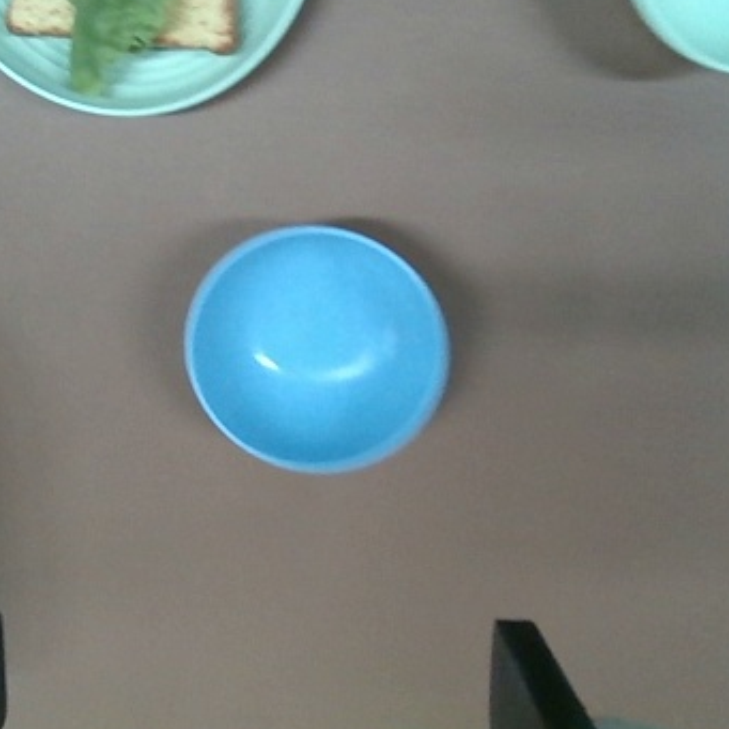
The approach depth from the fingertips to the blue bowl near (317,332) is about 0.309 m.
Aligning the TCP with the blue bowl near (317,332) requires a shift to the right.
